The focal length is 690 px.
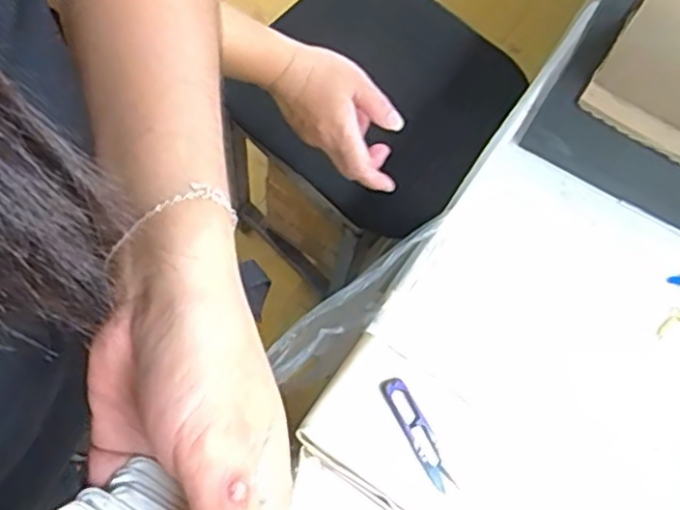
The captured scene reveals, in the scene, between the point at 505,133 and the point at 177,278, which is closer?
the point at 177,278

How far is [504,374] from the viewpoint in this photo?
0.591 m

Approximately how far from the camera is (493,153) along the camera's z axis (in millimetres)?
673

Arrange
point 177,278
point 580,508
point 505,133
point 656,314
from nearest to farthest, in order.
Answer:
point 177,278 < point 580,508 < point 656,314 < point 505,133

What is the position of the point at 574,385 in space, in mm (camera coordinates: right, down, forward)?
(195, 109, 595)

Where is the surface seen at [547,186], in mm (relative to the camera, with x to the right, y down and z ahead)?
(194, -64, 660)

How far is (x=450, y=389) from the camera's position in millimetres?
580

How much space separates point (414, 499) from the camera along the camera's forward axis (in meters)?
0.551

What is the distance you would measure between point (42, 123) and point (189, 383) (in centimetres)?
8.8

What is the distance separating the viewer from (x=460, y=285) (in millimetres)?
616

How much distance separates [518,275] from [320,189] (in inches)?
14.89

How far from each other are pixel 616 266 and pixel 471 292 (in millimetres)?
134

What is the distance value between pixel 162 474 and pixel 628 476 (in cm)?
45.7

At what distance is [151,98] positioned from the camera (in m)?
0.284

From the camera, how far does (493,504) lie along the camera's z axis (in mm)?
555

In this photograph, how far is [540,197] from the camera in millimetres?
654

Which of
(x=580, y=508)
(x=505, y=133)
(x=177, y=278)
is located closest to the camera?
(x=177, y=278)

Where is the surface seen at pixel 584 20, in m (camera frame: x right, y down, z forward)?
(0.259, -0.249, 0.743)

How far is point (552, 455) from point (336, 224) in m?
0.457

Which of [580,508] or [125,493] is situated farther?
[580,508]

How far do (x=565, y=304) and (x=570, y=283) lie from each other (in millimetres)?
20

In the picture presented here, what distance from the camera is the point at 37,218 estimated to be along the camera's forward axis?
194mm

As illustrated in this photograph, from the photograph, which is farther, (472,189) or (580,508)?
(472,189)
